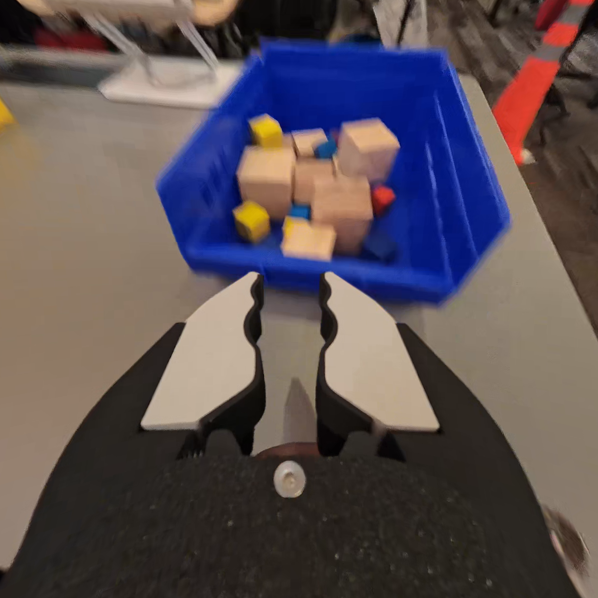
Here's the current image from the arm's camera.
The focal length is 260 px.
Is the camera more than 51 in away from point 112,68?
no
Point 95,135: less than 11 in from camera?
no
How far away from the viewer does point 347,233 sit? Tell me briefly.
Point 347,233 has a depth from the camera of 9.5 in.
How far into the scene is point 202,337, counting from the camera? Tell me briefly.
Point 202,337 appears at a camera distance of 3.4 in.
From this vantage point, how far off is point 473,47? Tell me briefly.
Point 473,47 has a depth from the camera of 99.3 in.
